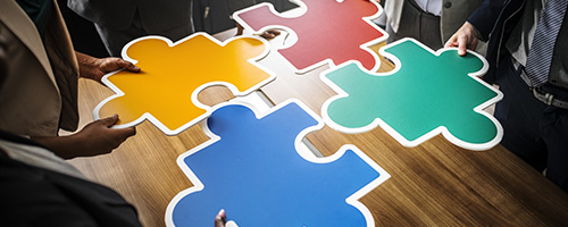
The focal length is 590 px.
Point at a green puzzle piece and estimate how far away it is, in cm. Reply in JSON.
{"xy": [417, 98], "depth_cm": 135.8}
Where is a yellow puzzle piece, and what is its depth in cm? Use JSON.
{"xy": [180, 78], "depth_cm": 140.1}
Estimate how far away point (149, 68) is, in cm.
143.1
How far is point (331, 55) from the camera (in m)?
1.486
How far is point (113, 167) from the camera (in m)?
1.370
